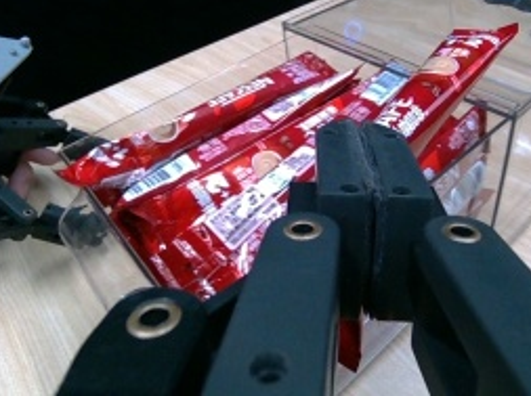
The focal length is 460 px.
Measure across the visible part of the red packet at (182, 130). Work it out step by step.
Physical size ≈ 14.5 cm
Edges: (76, 184), (324, 60)
Apparent size = √((324 - 76)² + (184 - 60)²) = 277 px
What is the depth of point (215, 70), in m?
0.477
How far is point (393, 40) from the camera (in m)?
0.362
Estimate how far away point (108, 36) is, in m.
1.097
